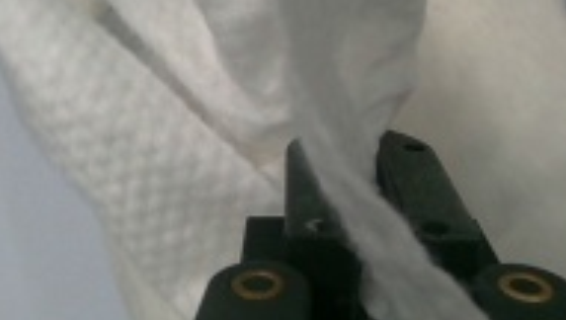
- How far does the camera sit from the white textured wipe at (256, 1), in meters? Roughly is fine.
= 0.10
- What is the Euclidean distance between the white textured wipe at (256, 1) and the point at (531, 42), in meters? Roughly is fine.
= 0.06
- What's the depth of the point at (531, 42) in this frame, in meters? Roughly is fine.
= 0.13
